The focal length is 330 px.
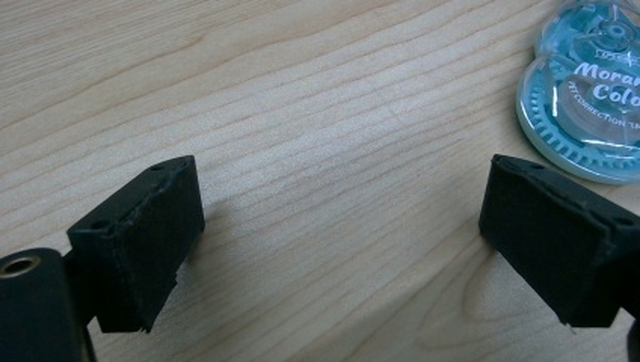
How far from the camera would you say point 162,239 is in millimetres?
70

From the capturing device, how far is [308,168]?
106 mm

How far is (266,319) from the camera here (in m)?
0.088

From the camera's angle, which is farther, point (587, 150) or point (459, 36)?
point (459, 36)

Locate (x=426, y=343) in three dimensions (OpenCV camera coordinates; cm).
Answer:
(2.8, 4.3, 8.6)

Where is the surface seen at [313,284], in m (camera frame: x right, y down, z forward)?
(-0.001, 0.029, 0.091)

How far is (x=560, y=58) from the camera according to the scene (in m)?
0.113

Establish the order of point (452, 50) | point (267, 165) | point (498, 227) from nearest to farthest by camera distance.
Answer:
1. point (498, 227)
2. point (267, 165)
3. point (452, 50)

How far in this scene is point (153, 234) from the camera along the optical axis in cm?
6.7

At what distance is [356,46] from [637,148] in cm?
9.7

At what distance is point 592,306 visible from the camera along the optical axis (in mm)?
64

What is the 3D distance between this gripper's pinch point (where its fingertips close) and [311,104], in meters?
0.036

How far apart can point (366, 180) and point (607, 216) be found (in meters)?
0.059

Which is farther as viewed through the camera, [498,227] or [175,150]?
[175,150]

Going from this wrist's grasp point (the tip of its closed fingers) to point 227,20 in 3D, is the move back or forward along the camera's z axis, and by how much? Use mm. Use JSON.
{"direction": "forward", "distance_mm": 19}

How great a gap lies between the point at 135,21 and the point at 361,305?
13.7 centimetres

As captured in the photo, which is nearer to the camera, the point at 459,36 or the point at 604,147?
the point at 604,147

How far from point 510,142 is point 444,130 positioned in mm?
23

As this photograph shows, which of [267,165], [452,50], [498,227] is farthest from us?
[452,50]

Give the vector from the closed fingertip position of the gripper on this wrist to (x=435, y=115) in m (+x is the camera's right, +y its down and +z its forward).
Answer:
(0.030, -0.029, 0.002)

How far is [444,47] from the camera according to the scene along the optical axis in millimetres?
127

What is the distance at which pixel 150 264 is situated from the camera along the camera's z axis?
0.066 meters

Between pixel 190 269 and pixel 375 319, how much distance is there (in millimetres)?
53

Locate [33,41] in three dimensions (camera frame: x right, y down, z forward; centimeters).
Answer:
(-11.0, -5.4, 12.6)

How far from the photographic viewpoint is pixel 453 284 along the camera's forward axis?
9.2cm

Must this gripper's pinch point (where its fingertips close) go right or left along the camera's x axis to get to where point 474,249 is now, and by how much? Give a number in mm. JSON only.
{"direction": "right", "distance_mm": 35}
